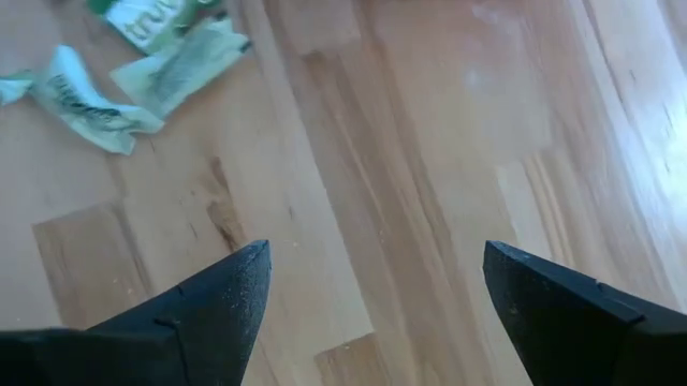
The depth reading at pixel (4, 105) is 160 mm.
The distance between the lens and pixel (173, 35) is 167 mm.
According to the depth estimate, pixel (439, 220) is 179 mm from the camera.
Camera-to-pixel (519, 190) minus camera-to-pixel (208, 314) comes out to 117 mm.
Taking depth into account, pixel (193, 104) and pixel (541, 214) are 188 mm apart.
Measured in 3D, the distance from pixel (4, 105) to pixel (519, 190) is 254 mm.
